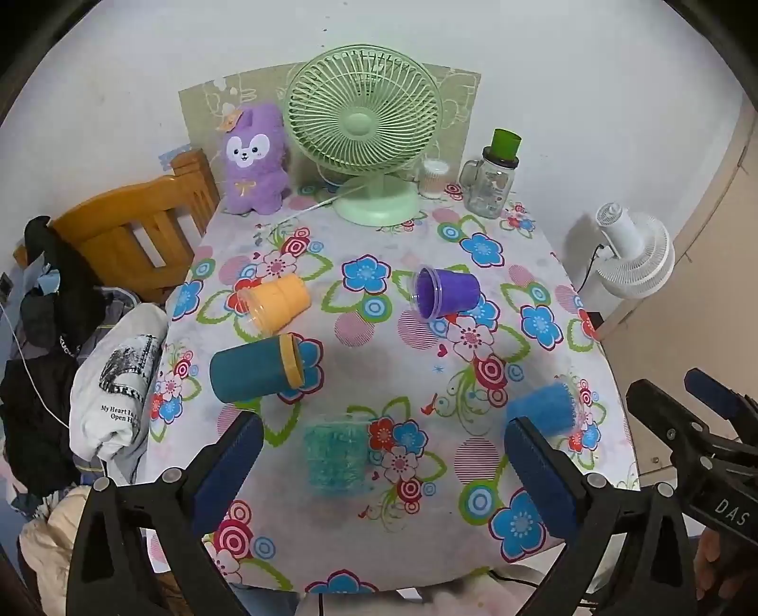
Question: Suppose the orange cup at pixel (277, 303) and the purple cup at pixel (446, 291) swapped spots. In the image, which side of the purple cup at pixel (446, 291) would the orange cup at pixel (277, 303) then be on: right or left?
Answer: Right.

Question: Suppose the purple cup at pixel (446, 291) is centered in the frame; which way should the camera turn to center the orange cup at pixel (277, 303) instead, right or left?
Answer: Left.

Question: Tearing strips off a print of this image starting at its bottom, which of the green desk fan at pixel (365, 128) or the purple cup at pixel (446, 291) is torn away first?
Answer: The purple cup.

